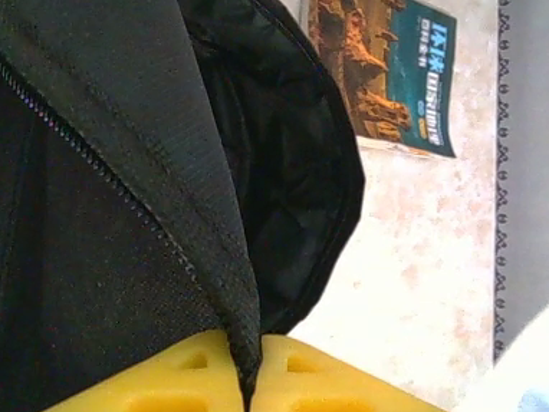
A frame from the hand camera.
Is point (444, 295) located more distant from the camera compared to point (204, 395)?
yes
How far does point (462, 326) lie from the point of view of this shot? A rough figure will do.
Roughly 70 cm from the viewpoint.
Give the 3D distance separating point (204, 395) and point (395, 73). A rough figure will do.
I'd say 54 cm.
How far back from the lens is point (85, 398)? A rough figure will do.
Depth: 7 cm.
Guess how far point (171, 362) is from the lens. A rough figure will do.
8 cm or so.
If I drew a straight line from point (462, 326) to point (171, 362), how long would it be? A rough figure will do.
About 67 cm, straight-line.
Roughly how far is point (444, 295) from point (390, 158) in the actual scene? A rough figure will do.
Just about 19 cm.
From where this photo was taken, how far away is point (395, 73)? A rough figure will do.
Roughly 57 cm.
